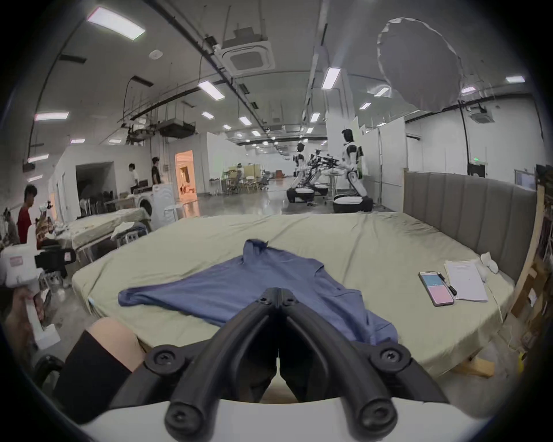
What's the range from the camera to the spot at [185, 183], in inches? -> I'd estimate 300.4 inches.
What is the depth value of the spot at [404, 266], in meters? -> Close to 0.460 meters.
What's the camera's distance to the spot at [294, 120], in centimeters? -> Roughly 803.4 centimeters.
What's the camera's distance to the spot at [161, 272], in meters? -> Looks like 0.509 meters.
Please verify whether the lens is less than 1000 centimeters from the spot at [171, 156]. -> Yes.
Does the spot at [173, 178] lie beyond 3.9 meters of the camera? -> Yes.
